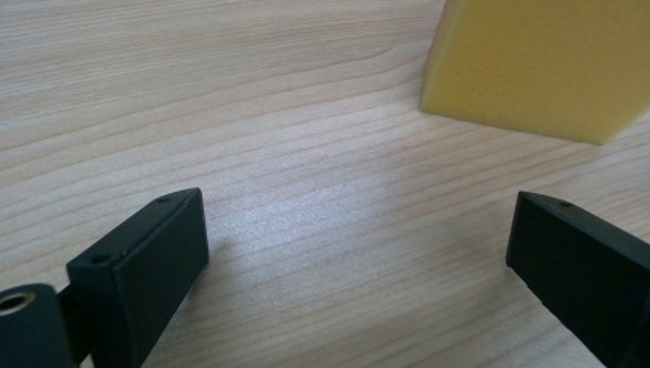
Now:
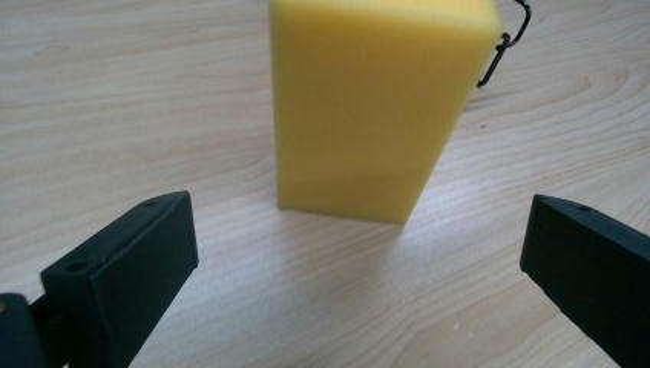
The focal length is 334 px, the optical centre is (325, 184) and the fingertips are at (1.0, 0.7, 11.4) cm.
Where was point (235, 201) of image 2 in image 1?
[362, 99]
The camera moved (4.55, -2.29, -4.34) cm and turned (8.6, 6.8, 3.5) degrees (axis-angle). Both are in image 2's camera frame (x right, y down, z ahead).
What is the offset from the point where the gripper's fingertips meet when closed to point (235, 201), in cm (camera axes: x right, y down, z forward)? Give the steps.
Match in image 1: (362, 99)
Lens distortion: small
Without the rotation = (362, 99) rotated by (-8.6, -6.8, -3.5) degrees = (318, 150)
Shift in x = 318 − 235 = 83 px
Pixels from centre = 318 − 325 = -7 px
Depth = (focal length × move right − pixels from centre × move ahead) / shift = (334 × 4.55 − (-7) × (-4.34)) / 83 = (1519.7 − 30.38) / 83 = 1489.32 / 83 = 17.9 cm
Right of the camera = (x − centre x) × depth / focal length = (235 − 325) × 17.9 / 334 = -4.8 cm
Down from the camera = (y − centre y) × depth / focal length = (201 − 184) × 17.9 / 334 = 0.9 cm
From the fingertips = (right, down, depth) − fingertips = (-4.8, 0.9, 17.9) − (1.0, 0.7, 11.4) = (-5.8, 0.2, 6.5) cm
Would the fingertips close on that exact spot? no
